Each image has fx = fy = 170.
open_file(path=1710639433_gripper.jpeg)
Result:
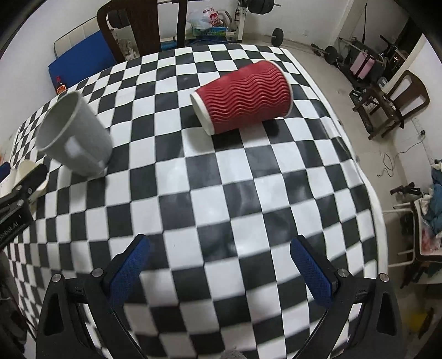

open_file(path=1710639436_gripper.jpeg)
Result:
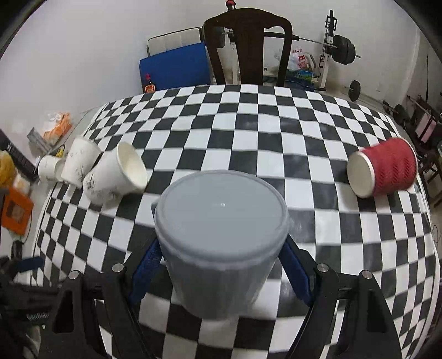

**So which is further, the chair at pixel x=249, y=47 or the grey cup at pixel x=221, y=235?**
the chair

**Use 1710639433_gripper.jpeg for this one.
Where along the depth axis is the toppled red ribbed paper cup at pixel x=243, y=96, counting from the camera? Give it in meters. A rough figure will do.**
0.17 m

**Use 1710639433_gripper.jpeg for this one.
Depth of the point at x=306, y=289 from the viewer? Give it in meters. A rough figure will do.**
0.17 m

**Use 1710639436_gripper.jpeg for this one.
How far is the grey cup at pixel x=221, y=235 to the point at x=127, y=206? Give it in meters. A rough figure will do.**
0.20 m

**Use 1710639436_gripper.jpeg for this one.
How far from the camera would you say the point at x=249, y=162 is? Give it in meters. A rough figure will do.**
0.24 m

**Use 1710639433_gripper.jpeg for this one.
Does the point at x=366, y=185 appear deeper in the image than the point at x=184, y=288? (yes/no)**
yes

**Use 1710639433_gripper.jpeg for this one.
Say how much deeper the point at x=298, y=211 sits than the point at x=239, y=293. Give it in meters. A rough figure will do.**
0.03 m

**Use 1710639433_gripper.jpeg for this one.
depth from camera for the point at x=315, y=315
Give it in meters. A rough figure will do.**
0.15 m

